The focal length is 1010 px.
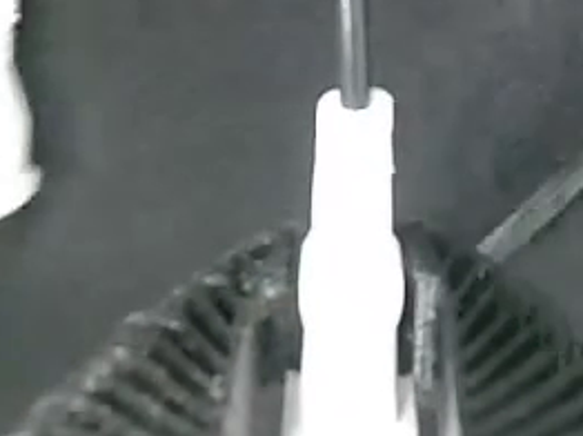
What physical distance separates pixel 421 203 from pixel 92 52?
57mm

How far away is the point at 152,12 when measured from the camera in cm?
15.4

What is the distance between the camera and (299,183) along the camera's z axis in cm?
16.4

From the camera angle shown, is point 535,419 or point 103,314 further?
point 103,314

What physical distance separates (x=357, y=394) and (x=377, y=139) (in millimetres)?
30

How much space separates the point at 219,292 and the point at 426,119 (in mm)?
54

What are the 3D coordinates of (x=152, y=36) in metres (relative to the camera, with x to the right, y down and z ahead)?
(-0.021, -0.028, 0.155)

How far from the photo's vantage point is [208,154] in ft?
0.538

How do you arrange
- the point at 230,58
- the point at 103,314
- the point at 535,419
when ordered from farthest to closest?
the point at 103,314
the point at 230,58
the point at 535,419

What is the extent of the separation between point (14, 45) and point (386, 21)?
0.058m

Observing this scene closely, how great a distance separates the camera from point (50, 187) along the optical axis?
17.2cm

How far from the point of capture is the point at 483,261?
0.120m

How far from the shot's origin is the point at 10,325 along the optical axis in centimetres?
18.7

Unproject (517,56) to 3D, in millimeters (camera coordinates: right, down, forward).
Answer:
(34, -24, 148)

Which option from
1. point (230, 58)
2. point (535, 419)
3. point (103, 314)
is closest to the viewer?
point (535, 419)

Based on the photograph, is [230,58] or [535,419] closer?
[535,419]

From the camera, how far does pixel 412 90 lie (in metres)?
0.153

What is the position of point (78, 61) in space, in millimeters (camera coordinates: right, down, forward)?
(-33, -24, 159)

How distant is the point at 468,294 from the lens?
11.5 cm

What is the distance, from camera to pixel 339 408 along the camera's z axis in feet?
0.392

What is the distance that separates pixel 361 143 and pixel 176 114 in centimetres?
5.0
